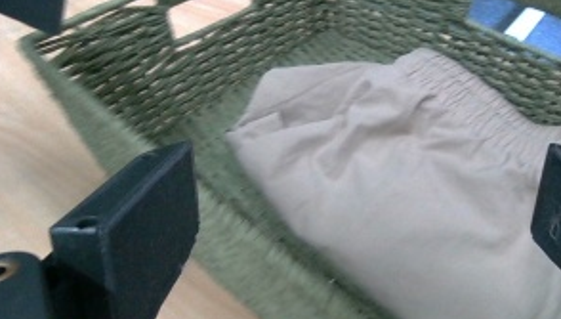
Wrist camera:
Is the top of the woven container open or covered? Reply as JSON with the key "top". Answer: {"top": "open"}
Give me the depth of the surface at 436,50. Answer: It's 344 mm away.
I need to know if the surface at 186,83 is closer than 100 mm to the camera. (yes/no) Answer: no
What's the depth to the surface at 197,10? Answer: Estimated at 487 mm.
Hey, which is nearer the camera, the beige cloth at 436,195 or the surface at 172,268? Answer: That's the surface at 172,268.
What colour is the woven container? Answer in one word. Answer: Green
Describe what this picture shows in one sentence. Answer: A beige garment with a gathered elastic waistband lies in a green woven basket on a light wooden surface, with black gripper fingers at the edges of the view.
